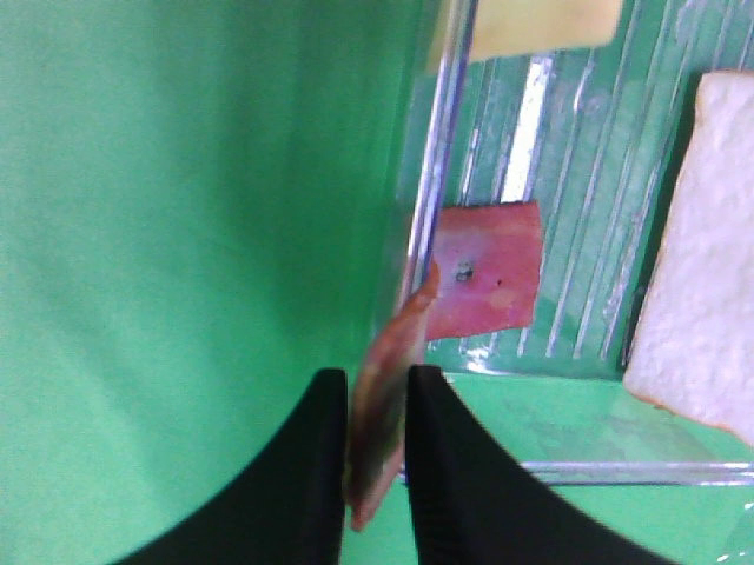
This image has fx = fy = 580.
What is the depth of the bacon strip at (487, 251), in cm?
19.9
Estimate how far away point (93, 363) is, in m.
0.17
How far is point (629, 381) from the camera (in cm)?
20.7
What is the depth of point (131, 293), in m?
0.17
